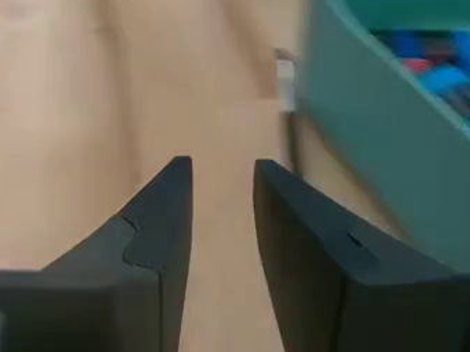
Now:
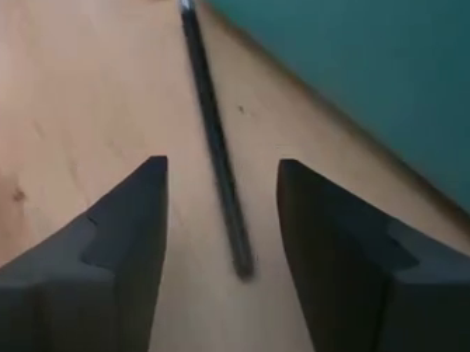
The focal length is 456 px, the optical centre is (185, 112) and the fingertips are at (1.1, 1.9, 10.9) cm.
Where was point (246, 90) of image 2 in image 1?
[327, 184]
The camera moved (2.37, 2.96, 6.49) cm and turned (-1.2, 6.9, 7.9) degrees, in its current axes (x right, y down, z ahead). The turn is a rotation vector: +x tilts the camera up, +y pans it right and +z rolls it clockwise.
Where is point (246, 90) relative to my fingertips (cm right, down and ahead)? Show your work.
Match in image 1: (327, 184)
Lens distortion: small
With the camera's turn undone = (327, 184) rotated by (1.2, -6.9, -7.9) degrees = (276, 156)
Shift in y = 156 - 90 = 66 px
Pixels from centre = 156 - 112 = 44 px
Depth = (focal length · move down - pixels from centre · move ahead) / shift = (456 · 2.96 - 44 · 6.49) / 66 = (1349.76 - 285.56) / 66 = 1064.2 / 66 = 16.1 cm
Right of the camera = (x - centre x) · depth / focal length = (246 - 185) · 16.1 / 456 = 2.2 cm
Down from the camera = (y - centre y) · depth / focal length = (90 - 112) · 16.1 / 456 = -0.8 cm
From the fingertips = (right, down, depth) - fingertips = (2.2, -0.8, 16.1) - (1.1, 1.9, 10.9) = (1.1, -2.7, 5.2) cm
Between the fingers? no
